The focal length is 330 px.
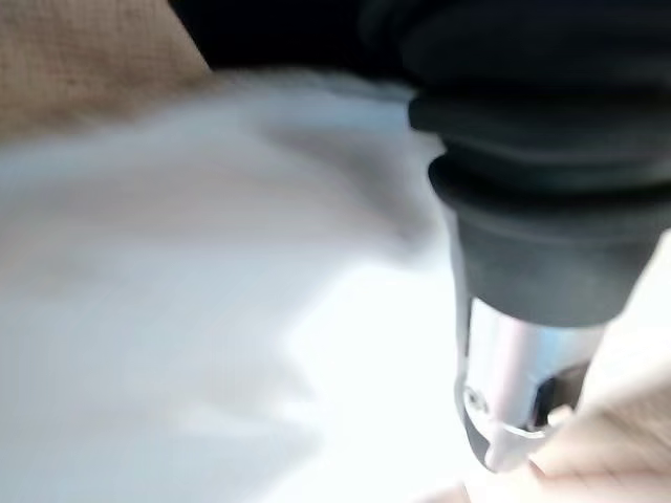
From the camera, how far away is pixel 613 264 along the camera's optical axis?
0.275 ft

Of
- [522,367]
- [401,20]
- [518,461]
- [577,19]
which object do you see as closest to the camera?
[577,19]

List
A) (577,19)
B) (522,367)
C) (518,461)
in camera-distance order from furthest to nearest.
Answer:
(518,461)
(522,367)
(577,19)

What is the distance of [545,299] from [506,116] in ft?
0.174

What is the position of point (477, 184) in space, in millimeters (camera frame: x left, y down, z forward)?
(-35, -22, 84)

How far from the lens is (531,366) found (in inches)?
4.34

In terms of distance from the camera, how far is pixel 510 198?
3.13 inches

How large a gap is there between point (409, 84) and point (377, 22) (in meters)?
0.017

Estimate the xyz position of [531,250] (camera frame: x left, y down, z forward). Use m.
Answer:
(-0.050, -0.005, 0.087)

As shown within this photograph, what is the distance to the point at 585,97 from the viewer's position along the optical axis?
60 mm

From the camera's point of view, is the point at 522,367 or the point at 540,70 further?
the point at 522,367

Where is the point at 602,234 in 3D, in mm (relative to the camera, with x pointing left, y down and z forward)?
(-59, -8, 75)

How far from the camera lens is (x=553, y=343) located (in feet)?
0.341

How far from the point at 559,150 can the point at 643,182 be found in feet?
0.074

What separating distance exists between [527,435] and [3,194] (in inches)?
8.85

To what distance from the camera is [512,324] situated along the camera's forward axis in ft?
0.343

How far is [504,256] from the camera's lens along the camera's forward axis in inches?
3.63

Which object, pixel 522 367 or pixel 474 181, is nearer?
pixel 474 181

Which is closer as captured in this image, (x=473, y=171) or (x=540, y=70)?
(x=540, y=70)

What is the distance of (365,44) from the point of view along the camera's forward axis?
0.087 meters

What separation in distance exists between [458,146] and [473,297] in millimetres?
52

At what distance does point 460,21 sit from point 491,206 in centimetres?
4.0

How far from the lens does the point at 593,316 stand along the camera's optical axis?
9.5 centimetres
